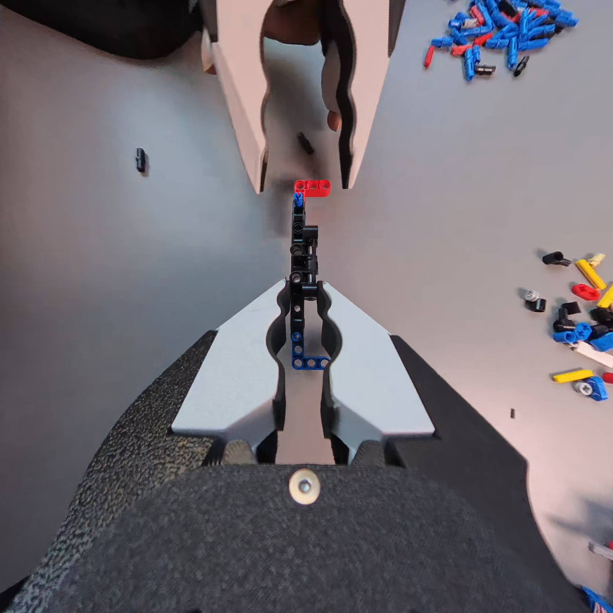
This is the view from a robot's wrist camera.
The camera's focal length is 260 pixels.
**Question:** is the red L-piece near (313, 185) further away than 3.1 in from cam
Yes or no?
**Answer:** yes

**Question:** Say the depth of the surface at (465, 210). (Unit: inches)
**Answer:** 7.4 in

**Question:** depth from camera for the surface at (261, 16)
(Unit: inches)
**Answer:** 4.4 in

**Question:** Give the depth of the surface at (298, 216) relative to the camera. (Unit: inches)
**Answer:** 5.9 in

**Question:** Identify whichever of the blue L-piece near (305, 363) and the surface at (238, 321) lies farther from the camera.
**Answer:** the blue L-piece near (305, 363)

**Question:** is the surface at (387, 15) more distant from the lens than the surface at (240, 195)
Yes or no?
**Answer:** no

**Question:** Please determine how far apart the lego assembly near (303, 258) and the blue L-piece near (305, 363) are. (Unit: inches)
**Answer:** 2.4 in

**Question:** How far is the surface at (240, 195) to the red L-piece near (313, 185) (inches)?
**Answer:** 2.2 in

